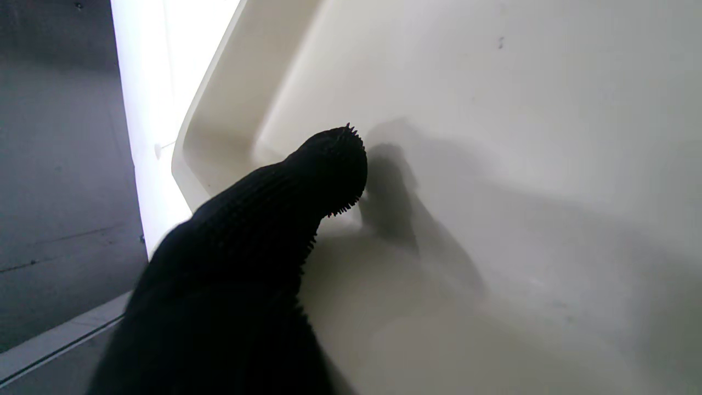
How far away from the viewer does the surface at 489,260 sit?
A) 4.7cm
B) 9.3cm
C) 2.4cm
B)

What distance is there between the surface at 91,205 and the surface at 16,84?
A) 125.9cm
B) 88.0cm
B)

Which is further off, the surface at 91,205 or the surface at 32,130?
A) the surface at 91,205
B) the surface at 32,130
A)

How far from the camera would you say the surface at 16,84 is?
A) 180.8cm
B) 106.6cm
A)

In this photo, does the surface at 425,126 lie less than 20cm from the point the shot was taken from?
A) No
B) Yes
B)

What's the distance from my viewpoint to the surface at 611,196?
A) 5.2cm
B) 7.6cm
B)

